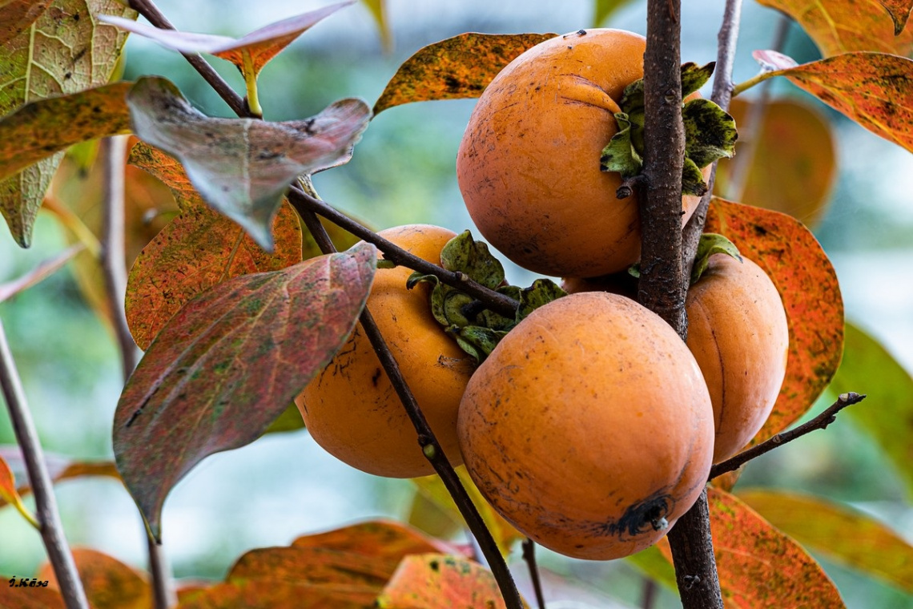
- How far is the orange leaf near (x=798, y=300) from me, looking through this camera? Round it.
- The depth is 0.47 m.
- Who's farther from the camera here, the red-tinged leaf near (x=234, y=367) or the thin twig near (x=788, y=436)?
- The thin twig is more distant.
- what depth is the cluster of fruit at
Round it.
- Roughly 0.35 m.
- depth from camera for the ripe persimmon near (x=590, y=427)
Round it.
- 0.34 m.
- how far away is pixel (x=496, y=460) from the camera in this shot
Round it.
- I'd estimate 0.35 m.
